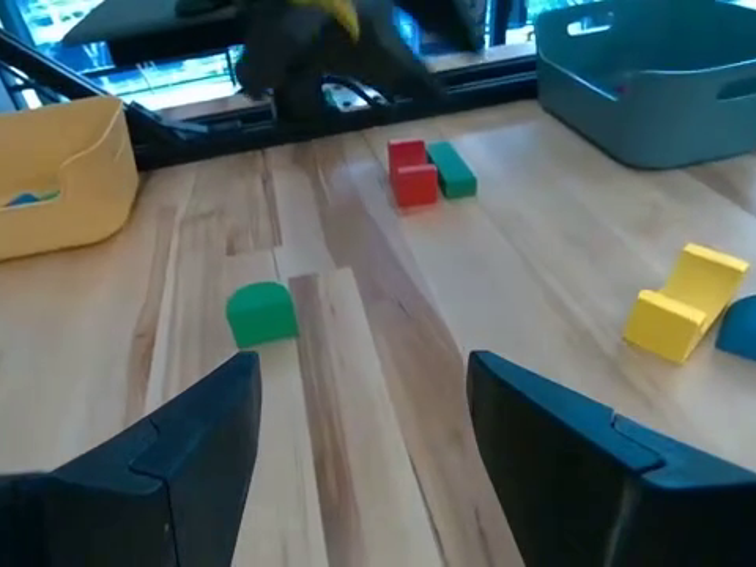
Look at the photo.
Suppose a leash fixed at the camera lets a toy go as far as the red block @ (415, 180) at most. Could the toy get to the yellow block @ (674, 314)?

Yes

Starting at the red block @ (415, 180) in the picture, which direction, right or left, leads horizontally to the small green block @ (260, 306)?

Left

Which way do you tap the small green block @ (260, 306), left or right in this view, to close the gap between it and the yellow block @ (674, 314)?

Right

Suppose the camera faces due south. Is the red block @ (415, 180) on the west or east side of the yellow block @ (674, 314)?

East

